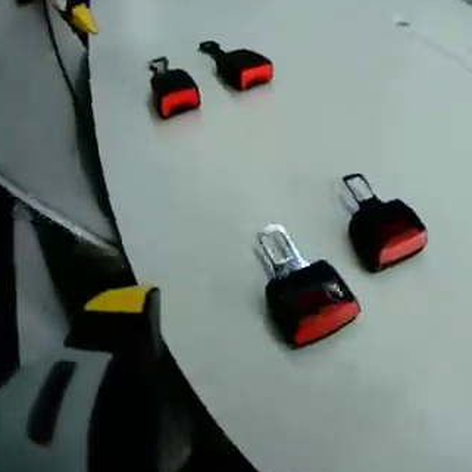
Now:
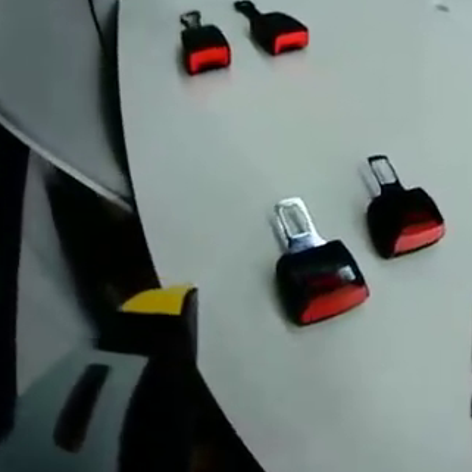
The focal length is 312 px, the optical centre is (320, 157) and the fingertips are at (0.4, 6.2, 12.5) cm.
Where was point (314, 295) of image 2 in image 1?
[306, 316]
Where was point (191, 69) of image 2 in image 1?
[164, 113]
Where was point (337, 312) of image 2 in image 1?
[330, 330]
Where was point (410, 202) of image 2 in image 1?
[390, 214]
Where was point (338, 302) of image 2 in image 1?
[330, 320]
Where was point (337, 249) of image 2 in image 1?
[322, 268]
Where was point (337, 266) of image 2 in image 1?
[324, 286]
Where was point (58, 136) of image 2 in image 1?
[45, 184]
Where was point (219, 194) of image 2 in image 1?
[204, 229]
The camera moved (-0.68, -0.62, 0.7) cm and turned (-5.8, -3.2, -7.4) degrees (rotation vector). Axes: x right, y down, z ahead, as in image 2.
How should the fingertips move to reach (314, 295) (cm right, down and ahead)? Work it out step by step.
Match in image 1: (306, 316)
Lens distortion: too large to triangulate
Depth by eye ≈ 17.5 cm
Right of the camera ≈ -0.4 cm
Down from the camera ≈ 8.4 cm
From the fingertips = (right, down, depth) − fingertips = (-0.4, 8.4, 17.5) − (0.4, 6.2, 12.5) = (-0.8, 2.2, 5.0) cm
Between the fingers? no
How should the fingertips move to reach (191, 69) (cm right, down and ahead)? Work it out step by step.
Match in image 1: (164, 113)
Lens distortion: too large to triangulate
Depth by eye ≈ 29.8 cm
Right of the camera ≈ -13.5 cm
Down from the camera ≈ -9.2 cm
From the fingertips = (right, down, depth) − fingertips = (-13.5, -9.2, 29.8) − (0.4, 6.2, 12.5) = (-13.9, -15.4, 17.3) cm
Between the fingers? no
